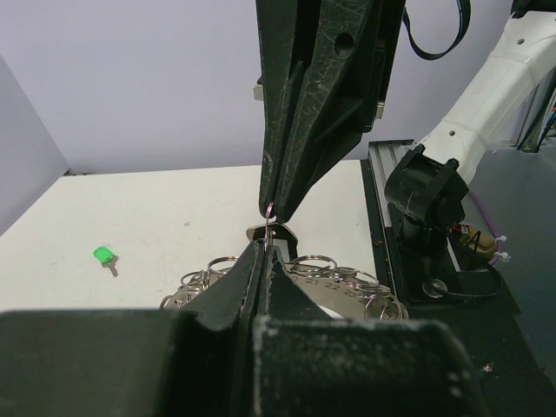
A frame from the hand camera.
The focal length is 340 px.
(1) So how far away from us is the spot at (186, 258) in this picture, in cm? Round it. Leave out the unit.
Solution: 55
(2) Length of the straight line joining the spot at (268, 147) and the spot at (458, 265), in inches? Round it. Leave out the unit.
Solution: 17
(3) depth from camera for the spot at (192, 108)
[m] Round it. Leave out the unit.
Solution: 0.72
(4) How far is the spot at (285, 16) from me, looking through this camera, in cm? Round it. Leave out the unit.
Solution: 14
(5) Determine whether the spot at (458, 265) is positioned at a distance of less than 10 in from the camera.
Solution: no
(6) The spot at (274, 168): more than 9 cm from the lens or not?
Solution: yes
